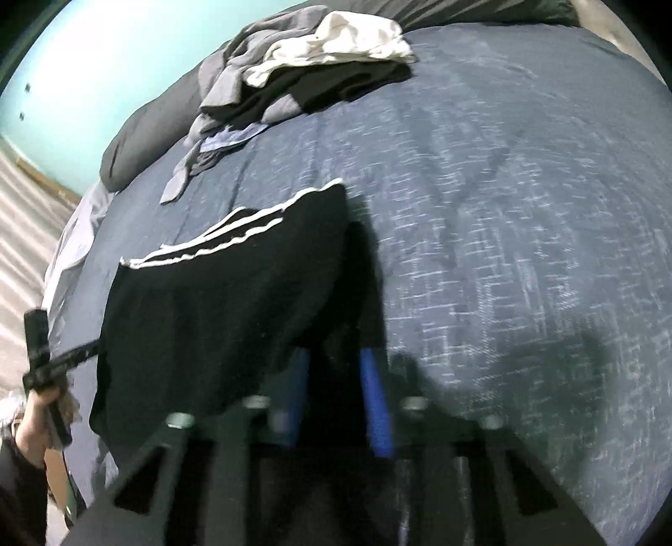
point (263, 76)/point (398, 229) closer to camera: point (398, 229)
farther target (point (421, 481), point (135, 305)): point (135, 305)
lens-to-point (229, 133) distance: 13.7 inches
nearer item, point (463, 183) vs point (215, 215): point (463, 183)
